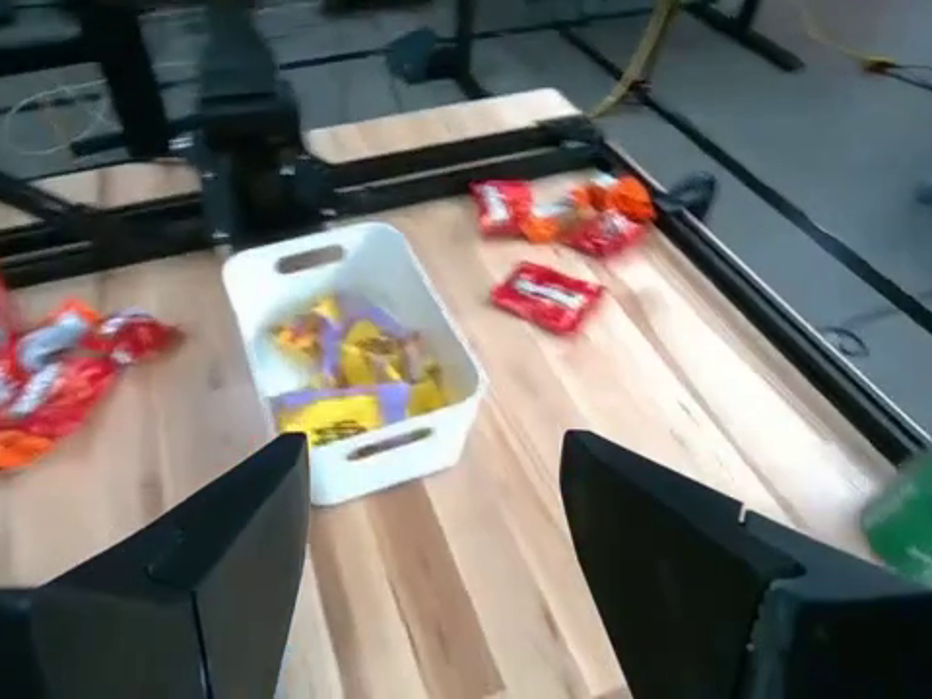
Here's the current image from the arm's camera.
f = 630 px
The white bin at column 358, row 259 is at a depth of 51.7 centimeters.
The green can sits 39.3 centimeters from the gripper's fingertips.
I need to move sideways to line up with the white bin, and the move is 3.3 centimeters left.
